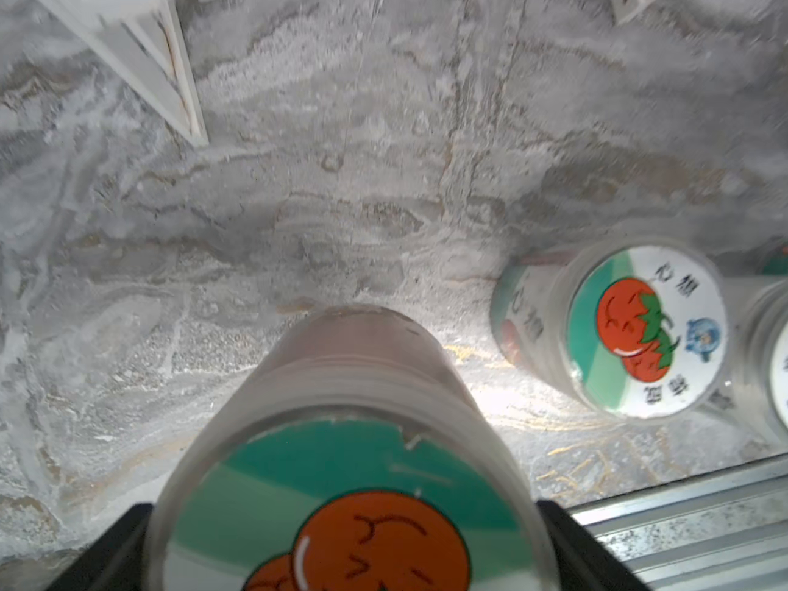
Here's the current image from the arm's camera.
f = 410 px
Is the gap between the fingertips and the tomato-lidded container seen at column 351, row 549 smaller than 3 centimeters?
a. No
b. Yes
b.
